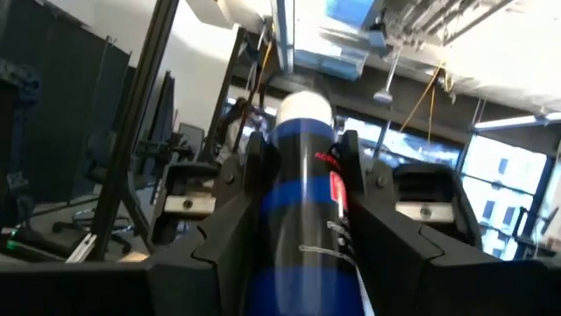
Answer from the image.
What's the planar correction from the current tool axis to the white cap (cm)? 0.0 cm to the left, 3.4 cm up
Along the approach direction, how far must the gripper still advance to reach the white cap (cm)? 2.0 cm
